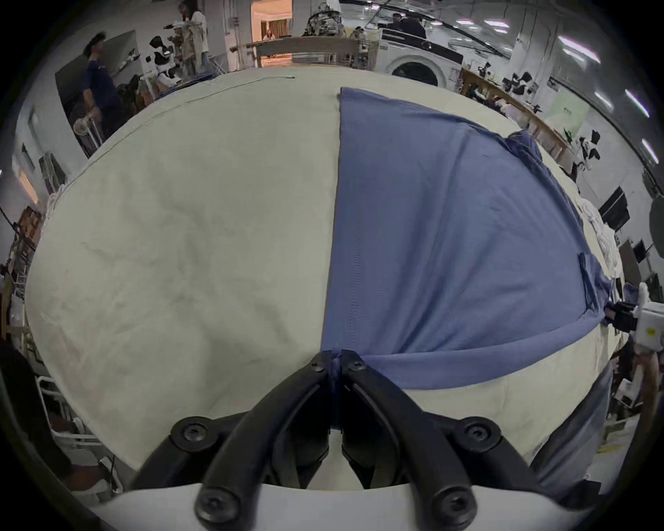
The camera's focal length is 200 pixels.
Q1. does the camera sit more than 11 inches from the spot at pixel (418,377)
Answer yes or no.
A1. No

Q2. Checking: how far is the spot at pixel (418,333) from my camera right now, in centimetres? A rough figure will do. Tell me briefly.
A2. The spot at pixel (418,333) appears at a camera distance of 15 centimetres.

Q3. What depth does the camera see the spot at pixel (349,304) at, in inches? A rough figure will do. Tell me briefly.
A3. The camera is separated from the spot at pixel (349,304) by 6 inches.

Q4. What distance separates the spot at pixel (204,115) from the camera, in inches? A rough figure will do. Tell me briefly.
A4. The depth of the spot at pixel (204,115) is 9 inches.

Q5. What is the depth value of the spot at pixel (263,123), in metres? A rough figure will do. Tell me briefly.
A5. The camera sees the spot at pixel (263,123) at a depth of 0.20 metres.

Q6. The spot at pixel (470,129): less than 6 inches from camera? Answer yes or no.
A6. No

